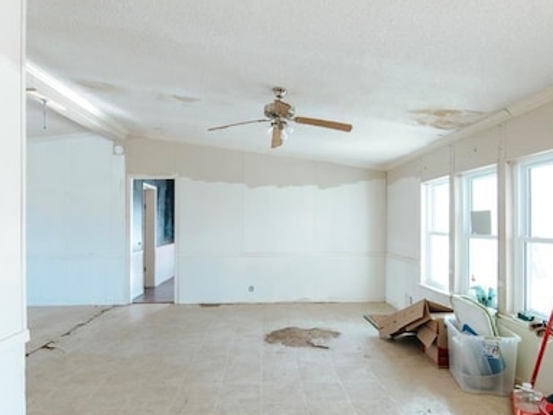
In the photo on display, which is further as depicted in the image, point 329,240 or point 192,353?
point 329,240

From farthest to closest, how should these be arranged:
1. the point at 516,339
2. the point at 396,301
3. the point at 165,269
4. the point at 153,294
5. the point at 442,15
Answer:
1. the point at 165,269
2. the point at 153,294
3. the point at 396,301
4. the point at 516,339
5. the point at 442,15

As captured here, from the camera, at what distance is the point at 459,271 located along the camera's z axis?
14.9ft

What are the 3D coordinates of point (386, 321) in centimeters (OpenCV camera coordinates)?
(131, 136, 474)

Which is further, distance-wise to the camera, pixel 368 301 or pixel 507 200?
pixel 368 301

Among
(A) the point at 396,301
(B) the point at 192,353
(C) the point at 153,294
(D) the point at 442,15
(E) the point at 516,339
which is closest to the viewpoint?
(D) the point at 442,15

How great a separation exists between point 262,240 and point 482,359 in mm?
4280

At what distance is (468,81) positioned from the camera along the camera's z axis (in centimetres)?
295

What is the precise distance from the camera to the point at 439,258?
5283 mm

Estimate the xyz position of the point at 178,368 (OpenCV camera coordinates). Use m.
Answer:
(-0.92, 1.51, 3.82)

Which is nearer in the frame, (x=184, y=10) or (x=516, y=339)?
(x=184, y=10)

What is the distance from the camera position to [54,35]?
10.2ft

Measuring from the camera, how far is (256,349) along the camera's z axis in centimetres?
437

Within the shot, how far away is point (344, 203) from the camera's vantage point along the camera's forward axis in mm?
7057

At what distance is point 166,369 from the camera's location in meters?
3.78

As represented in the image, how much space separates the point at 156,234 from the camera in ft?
28.4

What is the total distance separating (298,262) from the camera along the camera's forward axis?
6.95m

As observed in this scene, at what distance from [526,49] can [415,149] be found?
312 cm

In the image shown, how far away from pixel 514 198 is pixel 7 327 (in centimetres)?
374

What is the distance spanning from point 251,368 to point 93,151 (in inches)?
188

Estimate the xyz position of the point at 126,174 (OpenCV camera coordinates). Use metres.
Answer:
(-2.47, -0.54, 6.88)

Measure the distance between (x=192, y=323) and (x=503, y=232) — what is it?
398cm

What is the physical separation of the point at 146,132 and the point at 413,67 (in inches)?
190
